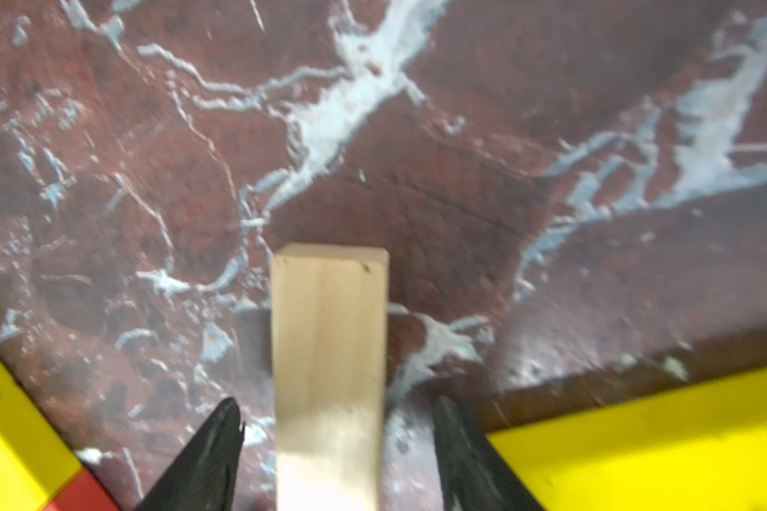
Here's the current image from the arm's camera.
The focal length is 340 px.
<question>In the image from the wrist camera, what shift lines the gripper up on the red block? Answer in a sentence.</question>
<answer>Move 9.7 cm to the left and 6.0 cm down to align with the red block.</answer>
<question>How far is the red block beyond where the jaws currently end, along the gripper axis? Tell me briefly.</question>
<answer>Estimated 0.6 cm.</answer>
